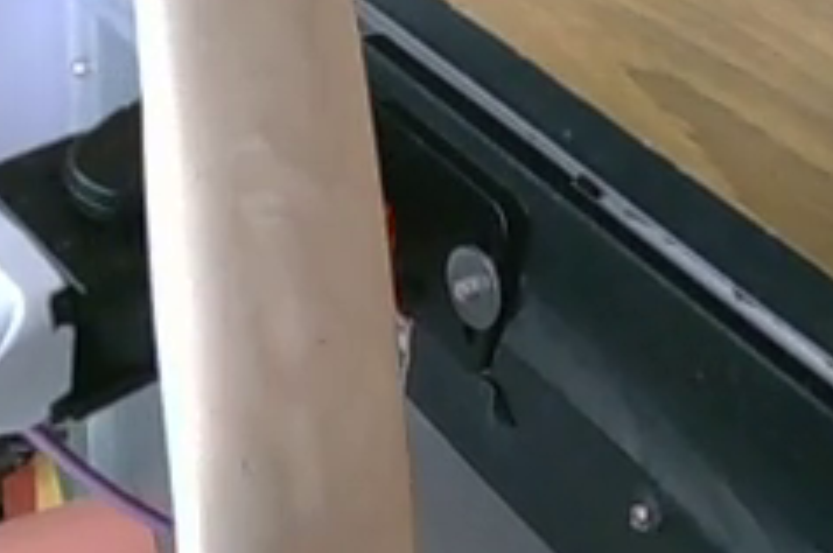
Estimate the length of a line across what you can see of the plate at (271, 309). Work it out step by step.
Physical size ≈ 1.6 cm
Opposite edges: (175, 507), (412, 489)
Size in the image = √((412 - 175)² + (507 - 489)²) = 238 px
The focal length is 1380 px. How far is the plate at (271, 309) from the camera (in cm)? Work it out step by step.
Distance = focal length × physical size / size in the image = 1380 × 1.6 / 238 = 9.3 cm
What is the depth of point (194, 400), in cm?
8.8
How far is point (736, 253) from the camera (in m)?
0.38
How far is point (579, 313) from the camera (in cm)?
44.4
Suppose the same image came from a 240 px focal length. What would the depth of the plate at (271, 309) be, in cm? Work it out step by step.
Distance = focal length × physical size / size in the image = 240 × 1.6 / 238 = 1.6 cm
